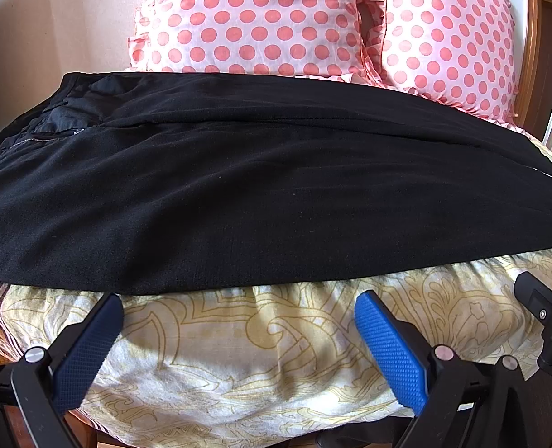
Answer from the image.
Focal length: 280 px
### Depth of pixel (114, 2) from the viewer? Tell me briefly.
Around 41.6 cm.

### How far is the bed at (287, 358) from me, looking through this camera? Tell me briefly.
Approximately 10.1 cm.

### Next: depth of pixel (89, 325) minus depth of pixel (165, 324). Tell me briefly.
Roughly -2.8 cm.

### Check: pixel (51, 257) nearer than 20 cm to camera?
Yes.

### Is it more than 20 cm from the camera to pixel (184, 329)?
No.

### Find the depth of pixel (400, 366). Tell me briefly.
Looks like 7.4 cm.

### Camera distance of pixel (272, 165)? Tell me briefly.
18.5 cm, roughly.

